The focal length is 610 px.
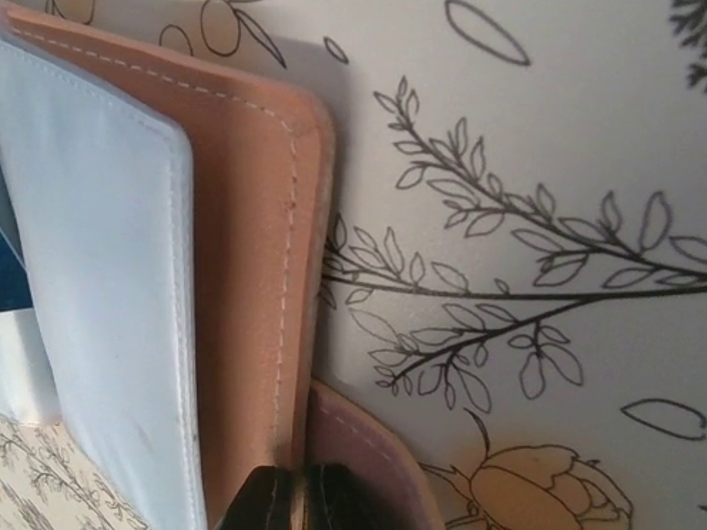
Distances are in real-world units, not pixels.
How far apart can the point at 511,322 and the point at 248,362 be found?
0.039 m

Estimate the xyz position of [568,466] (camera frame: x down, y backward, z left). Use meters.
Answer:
(0.022, -0.068, -0.023)

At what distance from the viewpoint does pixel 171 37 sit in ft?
0.252

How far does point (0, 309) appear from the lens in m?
0.122

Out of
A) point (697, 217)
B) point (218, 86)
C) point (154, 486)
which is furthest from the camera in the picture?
point (154, 486)

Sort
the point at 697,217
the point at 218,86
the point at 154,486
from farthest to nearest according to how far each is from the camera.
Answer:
the point at 154,486 > the point at 218,86 > the point at 697,217

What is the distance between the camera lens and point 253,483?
0.271ft

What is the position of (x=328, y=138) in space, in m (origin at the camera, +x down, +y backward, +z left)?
(-0.014, -0.067, 0.003)

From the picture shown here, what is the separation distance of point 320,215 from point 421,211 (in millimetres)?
12

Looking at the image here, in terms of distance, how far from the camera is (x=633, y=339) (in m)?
0.058

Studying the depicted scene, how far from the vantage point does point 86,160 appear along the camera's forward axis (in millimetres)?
87

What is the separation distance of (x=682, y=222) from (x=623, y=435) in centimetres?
2.3

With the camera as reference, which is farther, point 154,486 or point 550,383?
point 154,486

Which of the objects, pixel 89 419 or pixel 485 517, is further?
pixel 89 419

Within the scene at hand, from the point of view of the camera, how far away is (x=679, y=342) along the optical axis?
0.183 feet

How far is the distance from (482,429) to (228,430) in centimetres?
4.2

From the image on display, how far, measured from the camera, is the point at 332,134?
6.7 cm

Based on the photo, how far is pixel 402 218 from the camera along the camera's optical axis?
0.067 meters

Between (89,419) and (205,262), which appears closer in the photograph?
(205,262)

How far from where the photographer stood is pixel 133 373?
0.341 ft

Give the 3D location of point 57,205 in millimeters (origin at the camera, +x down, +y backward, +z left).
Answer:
(-10, -98, 50)

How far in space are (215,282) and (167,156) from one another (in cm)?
2.0

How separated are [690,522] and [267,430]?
5.3 centimetres
